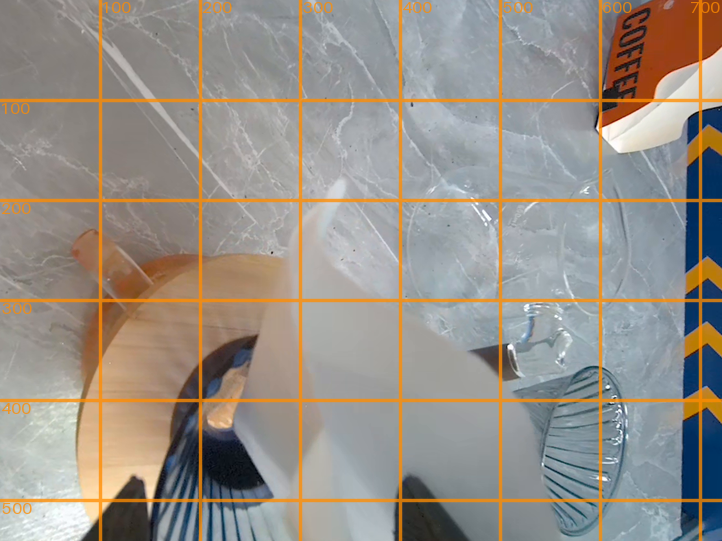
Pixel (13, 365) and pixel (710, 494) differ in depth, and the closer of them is pixel (13, 365).
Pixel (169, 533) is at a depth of 0.117 metres.
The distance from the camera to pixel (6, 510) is 0.188 metres.
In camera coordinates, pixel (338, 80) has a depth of 0.300 metres.
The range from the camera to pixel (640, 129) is 0.492 metres.
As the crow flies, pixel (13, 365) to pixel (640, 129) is 0.563 metres.
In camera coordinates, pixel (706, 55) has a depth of 0.438 metres.
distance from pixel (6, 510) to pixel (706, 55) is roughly 0.600 metres
